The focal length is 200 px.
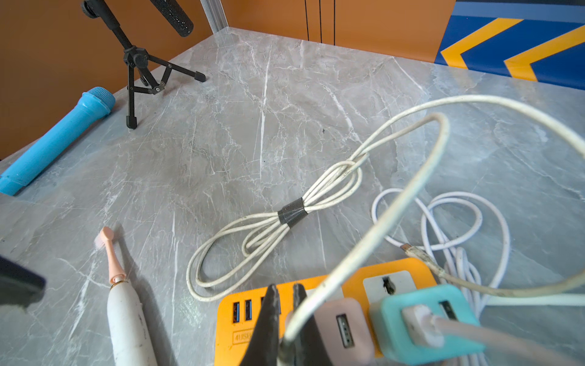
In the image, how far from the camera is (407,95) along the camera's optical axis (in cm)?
30.6

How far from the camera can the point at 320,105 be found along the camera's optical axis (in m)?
0.329

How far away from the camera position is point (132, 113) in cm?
38.3

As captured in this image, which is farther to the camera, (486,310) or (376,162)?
(376,162)

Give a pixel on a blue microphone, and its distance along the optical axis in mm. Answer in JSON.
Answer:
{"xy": [60, 139], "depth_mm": 376}

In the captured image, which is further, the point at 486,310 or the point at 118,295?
the point at 118,295

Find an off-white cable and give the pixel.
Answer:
(349, 259)

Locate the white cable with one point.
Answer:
(332, 278)

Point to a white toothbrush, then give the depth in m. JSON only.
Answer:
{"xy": [125, 310], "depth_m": 0.182}

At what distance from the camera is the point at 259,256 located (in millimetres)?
207

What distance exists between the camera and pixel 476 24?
0.985ft

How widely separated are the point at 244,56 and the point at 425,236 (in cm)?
49.4

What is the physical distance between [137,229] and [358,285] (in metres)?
0.260

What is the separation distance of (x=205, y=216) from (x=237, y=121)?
0.166 metres

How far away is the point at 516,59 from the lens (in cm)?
29.6

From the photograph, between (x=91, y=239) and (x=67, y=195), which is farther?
(x=67, y=195)

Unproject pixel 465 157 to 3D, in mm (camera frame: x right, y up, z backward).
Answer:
(200, 22, -228)

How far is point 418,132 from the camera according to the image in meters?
0.260

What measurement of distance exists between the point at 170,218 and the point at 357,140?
0.840ft

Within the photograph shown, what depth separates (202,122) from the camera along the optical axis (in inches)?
14.26

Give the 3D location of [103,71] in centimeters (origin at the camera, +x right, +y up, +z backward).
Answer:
(-45.7, 25.1, -51.2)
